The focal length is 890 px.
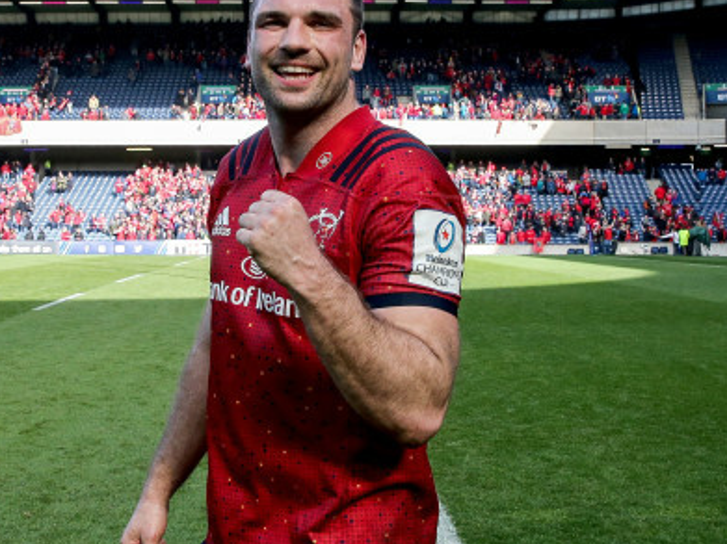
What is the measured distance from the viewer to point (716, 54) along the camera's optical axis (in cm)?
4901

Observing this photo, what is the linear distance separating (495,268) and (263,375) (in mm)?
27024

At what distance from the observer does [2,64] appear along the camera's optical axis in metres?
49.8

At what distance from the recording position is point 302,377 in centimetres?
187

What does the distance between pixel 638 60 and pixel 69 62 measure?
32.4 m

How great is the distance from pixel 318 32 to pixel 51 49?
174 ft

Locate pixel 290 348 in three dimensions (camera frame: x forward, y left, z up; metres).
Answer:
(1.88, 0.15, -0.16)

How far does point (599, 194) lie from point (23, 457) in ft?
136

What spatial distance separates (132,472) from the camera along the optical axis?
5.66 metres

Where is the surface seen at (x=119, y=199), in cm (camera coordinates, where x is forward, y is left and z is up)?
(4483, 1249, 372)

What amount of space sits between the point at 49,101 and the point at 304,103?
4969 cm

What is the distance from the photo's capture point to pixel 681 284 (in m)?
21.2

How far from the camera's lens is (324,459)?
1840mm

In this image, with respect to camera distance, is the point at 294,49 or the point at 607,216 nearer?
the point at 294,49

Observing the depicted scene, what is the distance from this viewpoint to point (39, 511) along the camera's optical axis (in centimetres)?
488

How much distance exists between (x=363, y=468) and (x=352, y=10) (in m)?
1.04

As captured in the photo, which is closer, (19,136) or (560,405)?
(560,405)

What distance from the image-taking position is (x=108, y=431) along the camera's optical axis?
6.70 m

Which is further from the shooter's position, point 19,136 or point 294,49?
point 19,136

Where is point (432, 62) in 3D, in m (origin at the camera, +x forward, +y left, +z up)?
(50.53, -3.90, 11.98)

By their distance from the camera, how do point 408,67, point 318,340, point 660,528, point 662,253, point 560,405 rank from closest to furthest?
point 318,340 → point 660,528 → point 560,405 → point 662,253 → point 408,67

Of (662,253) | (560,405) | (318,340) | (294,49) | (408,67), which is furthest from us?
(408,67)

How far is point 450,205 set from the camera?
1866 millimetres
